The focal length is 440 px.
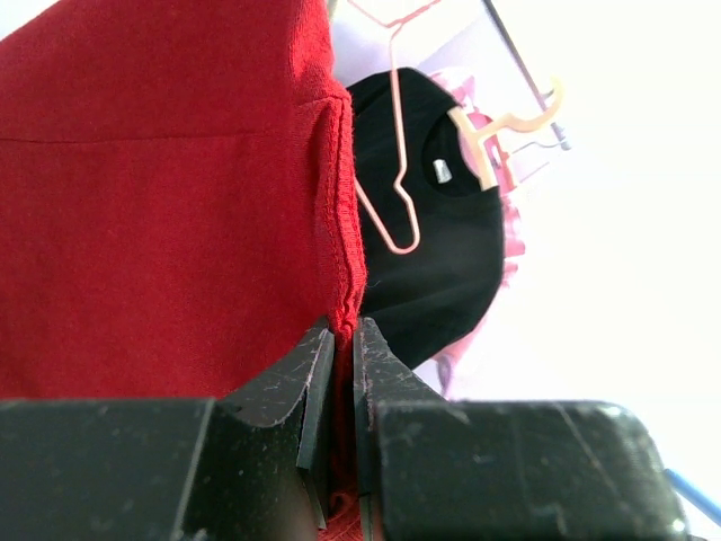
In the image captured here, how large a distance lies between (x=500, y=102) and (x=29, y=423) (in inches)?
30.87

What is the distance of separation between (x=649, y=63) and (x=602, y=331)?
0.392m

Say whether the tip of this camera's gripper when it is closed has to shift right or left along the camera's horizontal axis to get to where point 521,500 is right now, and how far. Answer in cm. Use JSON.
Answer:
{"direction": "right", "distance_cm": 1.6}

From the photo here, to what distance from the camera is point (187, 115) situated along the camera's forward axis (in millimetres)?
171

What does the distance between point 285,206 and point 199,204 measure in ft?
0.127

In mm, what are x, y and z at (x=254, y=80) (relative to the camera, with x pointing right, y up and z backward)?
(-40, 72, -160)

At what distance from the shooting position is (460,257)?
0.516 meters

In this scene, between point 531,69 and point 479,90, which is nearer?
point 531,69

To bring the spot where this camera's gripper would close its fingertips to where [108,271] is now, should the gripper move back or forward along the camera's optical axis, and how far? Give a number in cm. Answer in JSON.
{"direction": "forward", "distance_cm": 2.6}

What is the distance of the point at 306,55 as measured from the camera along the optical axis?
6.10 inches

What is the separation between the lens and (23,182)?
0.186m

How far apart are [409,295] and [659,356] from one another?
13.95 inches

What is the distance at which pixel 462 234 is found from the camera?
527 millimetres

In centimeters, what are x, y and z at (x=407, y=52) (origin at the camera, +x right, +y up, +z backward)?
(7.8, 40.1, -78.2)

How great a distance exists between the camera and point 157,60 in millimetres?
171

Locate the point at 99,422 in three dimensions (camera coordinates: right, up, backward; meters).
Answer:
(-0.020, -0.011, -0.033)

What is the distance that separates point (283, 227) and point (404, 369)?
8.0cm

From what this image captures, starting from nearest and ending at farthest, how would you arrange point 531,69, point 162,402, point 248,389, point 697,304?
point 162,402 < point 248,389 < point 531,69 < point 697,304

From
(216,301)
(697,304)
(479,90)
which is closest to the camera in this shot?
(216,301)

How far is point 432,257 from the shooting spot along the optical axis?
53.7 cm

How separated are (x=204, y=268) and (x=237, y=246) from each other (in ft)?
0.052

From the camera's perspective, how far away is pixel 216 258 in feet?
0.547

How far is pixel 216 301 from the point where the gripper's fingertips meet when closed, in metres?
0.052

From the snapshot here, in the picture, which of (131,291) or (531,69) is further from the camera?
(531,69)

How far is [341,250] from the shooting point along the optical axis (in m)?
0.130

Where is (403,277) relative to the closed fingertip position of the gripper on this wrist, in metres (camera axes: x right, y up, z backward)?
(0.055, 0.015, -0.396)

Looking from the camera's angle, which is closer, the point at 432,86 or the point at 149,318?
the point at 149,318
